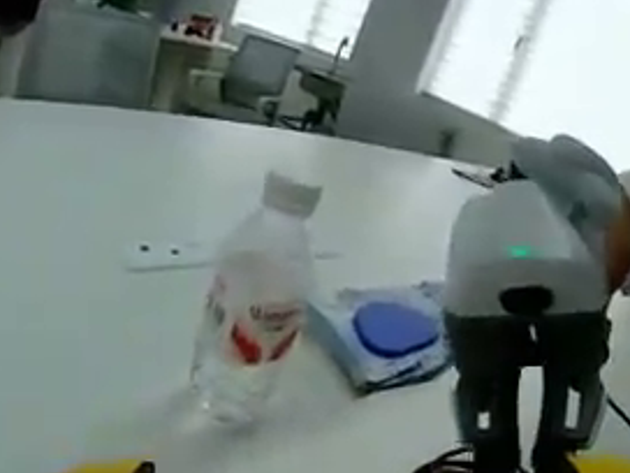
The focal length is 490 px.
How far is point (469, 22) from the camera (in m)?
2.728
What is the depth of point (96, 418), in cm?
27.0
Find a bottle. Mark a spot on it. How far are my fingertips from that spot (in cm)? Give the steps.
Where the fingertips would meet: pixel (345, 438), depth ~ 12.4 cm
Bottle: pixel (251, 325), depth ~ 27.4 cm
Ahead = object depth - fingertip depth = 27.4 - 12.4 = 15.0 cm
Right of the fingertips ~ -5.7 cm
Down from the fingertips ~ -0.7 cm
Straight-line distance = sqrt(ahead**2 + right**2 + down**2) = sqrt(15.0**2 + (-5.7)**2 + (-0.7)**2) = 16.1 cm
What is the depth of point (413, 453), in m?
0.355
